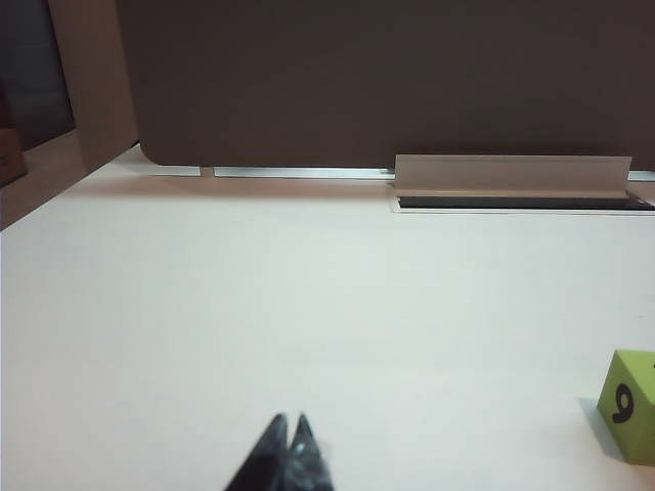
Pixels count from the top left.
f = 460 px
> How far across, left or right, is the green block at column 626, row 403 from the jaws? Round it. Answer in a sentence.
To line the gripper up with the green block at column 626, row 403, it needs to move 19 cm to the right.
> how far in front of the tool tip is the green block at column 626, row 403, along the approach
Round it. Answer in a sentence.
The green block at column 626, row 403 lies ahead of the gripper tips, along the gripper axis, by 14 cm.
